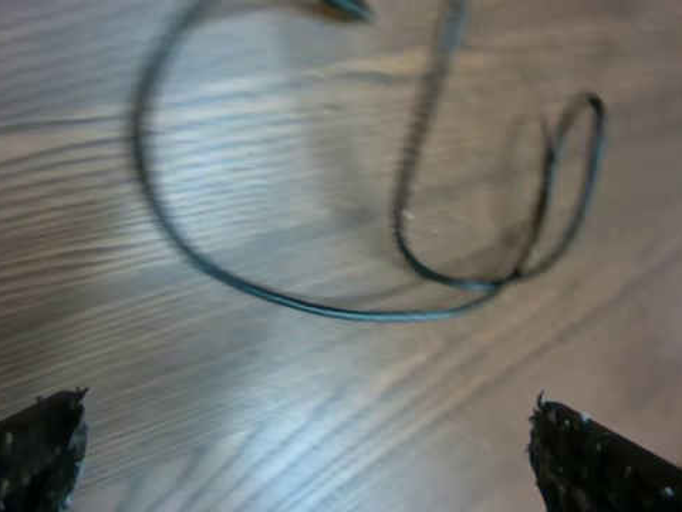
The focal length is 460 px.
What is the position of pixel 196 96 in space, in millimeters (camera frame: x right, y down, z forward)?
(-64, -71, 202)

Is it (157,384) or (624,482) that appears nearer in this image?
(624,482)

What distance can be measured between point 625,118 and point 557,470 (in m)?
0.31

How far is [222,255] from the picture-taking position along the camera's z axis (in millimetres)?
216

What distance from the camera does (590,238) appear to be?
320 mm

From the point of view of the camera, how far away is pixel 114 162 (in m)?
0.19

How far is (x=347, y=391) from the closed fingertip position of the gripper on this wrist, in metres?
0.17

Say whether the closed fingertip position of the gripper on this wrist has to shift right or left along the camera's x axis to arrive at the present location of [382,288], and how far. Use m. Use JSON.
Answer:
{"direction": "right", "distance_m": 0.029}

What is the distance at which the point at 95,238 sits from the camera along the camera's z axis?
0.630 ft

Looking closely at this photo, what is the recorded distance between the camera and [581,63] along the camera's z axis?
0.30m

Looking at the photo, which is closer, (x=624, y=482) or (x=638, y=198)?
(x=624, y=482)

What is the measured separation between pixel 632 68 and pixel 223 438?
0.34m

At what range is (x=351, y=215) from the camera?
24.2cm

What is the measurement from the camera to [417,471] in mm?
283

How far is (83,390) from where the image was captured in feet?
0.65

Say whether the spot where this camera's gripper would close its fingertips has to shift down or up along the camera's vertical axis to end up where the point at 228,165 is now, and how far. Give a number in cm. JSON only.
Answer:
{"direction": "up", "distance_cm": 7.6}

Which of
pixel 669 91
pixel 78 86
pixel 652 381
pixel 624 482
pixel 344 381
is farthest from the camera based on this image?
pixel 652 381

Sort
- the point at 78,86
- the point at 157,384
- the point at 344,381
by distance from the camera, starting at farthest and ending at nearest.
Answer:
the point at 344,381 → the point at 157,384 → the point at 78,86

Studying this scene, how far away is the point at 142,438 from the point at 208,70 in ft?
0.57

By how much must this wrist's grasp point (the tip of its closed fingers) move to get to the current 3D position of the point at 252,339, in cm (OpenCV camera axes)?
(-3.8, 0.7, 13.3)

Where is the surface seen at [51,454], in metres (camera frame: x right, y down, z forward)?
(-0.053, 0.036, 0.080)

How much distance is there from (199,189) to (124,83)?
0.177 ft

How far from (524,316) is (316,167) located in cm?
17.1

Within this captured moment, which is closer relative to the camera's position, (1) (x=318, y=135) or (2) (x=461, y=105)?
(1) (x=318, y=135)

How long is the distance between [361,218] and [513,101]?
120mm

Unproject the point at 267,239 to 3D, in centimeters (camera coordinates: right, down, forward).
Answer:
(-3.6, -0.8, 22.5)

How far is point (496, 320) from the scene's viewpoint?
293mm
